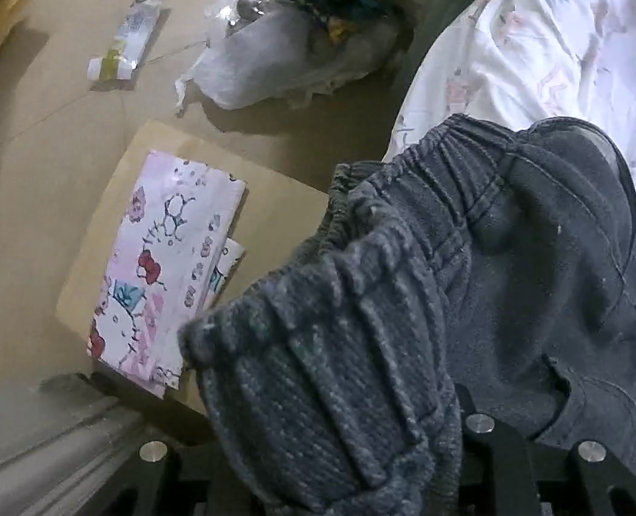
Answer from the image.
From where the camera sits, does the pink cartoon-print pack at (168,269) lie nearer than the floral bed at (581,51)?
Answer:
No.
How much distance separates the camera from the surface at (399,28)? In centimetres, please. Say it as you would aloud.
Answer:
Sixty-two centimetres.
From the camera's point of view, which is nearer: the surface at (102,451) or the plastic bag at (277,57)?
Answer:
The surface at (102,451).
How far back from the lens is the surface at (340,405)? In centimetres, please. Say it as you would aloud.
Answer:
Six centimetres.
